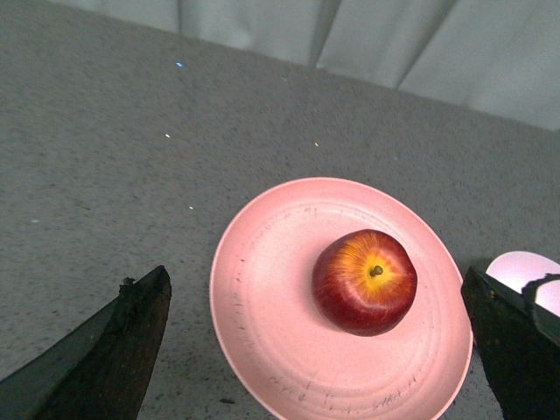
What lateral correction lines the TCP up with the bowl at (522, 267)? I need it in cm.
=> 22.5 to the right
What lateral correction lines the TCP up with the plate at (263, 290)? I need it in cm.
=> 2.3 to the left
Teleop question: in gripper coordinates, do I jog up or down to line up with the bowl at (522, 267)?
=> down
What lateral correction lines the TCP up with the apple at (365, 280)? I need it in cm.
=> 5.1 to the right
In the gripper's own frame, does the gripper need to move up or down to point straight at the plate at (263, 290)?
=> down
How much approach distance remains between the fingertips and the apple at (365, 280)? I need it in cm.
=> 11.2
